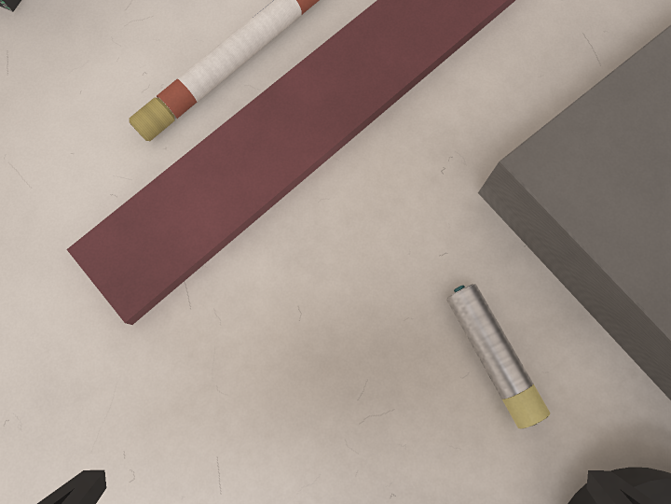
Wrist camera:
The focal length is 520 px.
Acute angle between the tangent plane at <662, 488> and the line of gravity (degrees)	90 degrees
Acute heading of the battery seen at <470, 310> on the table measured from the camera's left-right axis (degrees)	63 degrees
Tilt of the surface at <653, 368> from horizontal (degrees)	90 degrees
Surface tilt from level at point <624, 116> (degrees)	0 degrees
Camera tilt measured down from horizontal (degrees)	76 degrees
